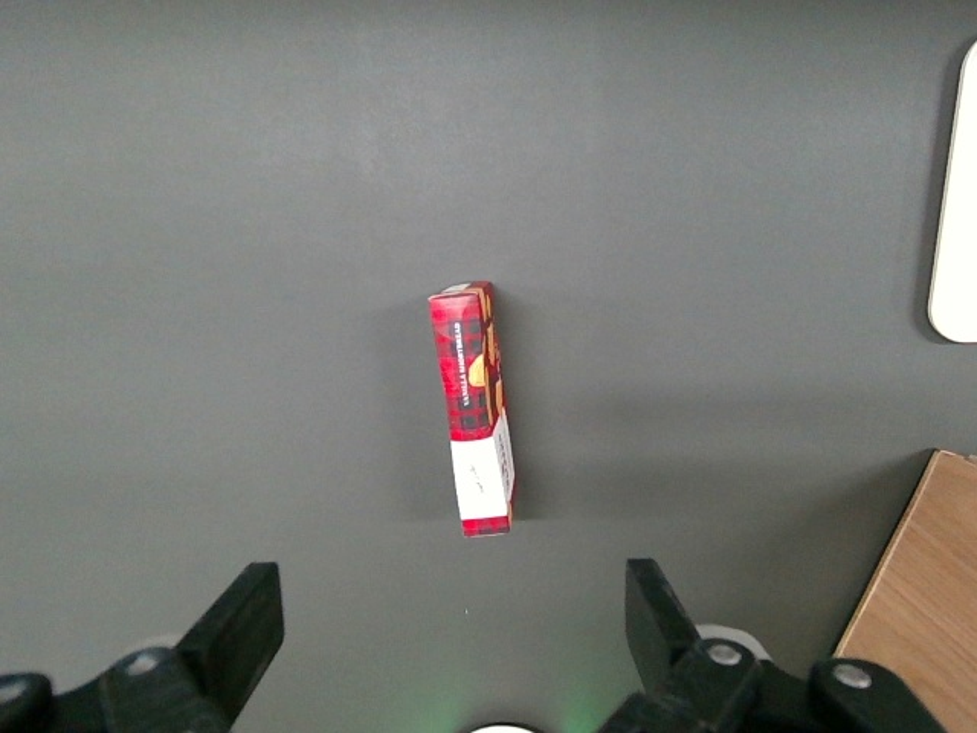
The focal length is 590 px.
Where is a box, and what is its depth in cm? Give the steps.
Pixel: (466, 339)
Edge pixels: (459, 286), (489, 533)
Size in the image = sqrt((489 - 459)^2 + (533 - 286)^2) = 249 px
True size: about 20.9 cm
Distance from the camera = focal length * true size / size in the image = 590 * 20.9 / 249 = 49.5 cm
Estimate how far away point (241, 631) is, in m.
0.127
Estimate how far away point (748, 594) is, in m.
0.616
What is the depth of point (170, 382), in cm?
61.0
